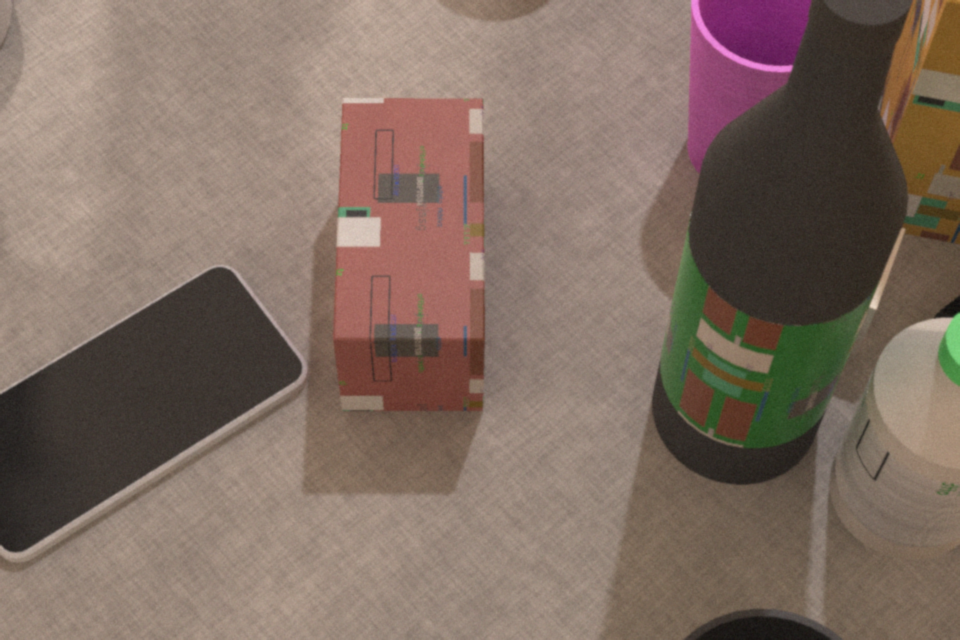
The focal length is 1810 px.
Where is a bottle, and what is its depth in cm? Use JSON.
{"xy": [784, 254], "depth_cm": 63.6}
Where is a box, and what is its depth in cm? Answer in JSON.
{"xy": [410, 255], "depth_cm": 77.6}
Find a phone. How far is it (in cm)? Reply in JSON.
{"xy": [136, 406], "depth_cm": 81.0}
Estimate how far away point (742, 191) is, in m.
0.634
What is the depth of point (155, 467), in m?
0.796
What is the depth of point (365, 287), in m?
0.769
